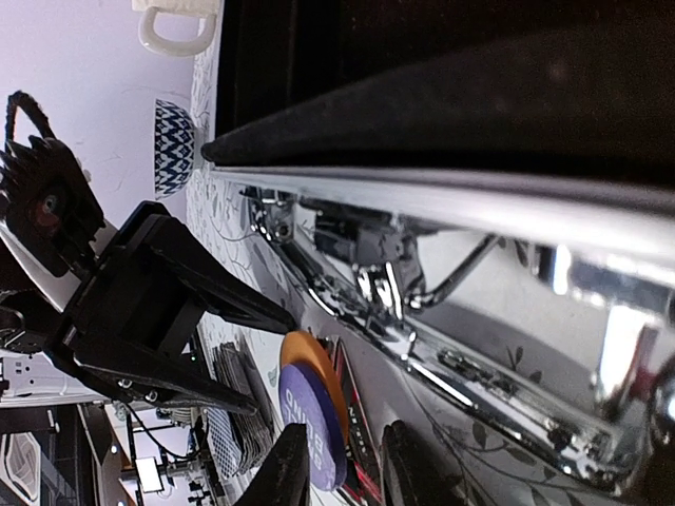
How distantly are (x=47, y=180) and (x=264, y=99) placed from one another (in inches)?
3.15

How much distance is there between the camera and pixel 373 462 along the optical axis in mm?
104

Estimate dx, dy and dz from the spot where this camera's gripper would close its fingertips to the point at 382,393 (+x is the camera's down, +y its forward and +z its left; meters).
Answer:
(-0.010, 0.007, -0.011)

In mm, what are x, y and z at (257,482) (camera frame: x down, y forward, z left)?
(48, 62, 17)

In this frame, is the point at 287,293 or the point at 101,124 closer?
the point at 287,293

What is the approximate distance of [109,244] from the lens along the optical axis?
0.16 metres

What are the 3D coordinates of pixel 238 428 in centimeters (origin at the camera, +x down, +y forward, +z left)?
(11.2, 20.2, 6.3)

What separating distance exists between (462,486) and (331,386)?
0.156 ft

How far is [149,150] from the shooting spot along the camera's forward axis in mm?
562

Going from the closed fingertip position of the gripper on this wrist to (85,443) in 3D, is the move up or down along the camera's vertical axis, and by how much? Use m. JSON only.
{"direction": "down", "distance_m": 2.535}

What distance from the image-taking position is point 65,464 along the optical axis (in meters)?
2.99

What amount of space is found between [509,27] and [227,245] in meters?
0.26

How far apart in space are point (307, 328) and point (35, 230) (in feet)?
0.37

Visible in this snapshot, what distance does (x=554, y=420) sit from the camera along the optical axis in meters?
0.05

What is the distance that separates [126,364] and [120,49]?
573 millimetres

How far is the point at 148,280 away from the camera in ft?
0.53

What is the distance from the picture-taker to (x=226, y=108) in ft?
0.41

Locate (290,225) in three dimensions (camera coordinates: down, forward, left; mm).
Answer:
(-6, 90, 12)

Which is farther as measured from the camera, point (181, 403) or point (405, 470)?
point (181, 403)

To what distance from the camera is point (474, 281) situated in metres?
0.07

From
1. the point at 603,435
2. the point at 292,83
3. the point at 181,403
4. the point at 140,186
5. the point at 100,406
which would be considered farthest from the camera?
the point at 100,406

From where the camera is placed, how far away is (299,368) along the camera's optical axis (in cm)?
11.0

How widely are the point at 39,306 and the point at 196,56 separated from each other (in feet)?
1.32

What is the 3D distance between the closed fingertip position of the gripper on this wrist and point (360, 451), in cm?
2.4

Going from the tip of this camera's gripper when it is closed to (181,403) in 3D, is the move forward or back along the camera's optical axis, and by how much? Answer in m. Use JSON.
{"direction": "forward", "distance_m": 0.059}

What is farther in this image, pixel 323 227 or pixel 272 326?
pixel 272 326

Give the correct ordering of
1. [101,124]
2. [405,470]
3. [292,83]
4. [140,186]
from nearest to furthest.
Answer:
1. [405,470]
2. [292,83]
3. [101,124]
4. [140,186]
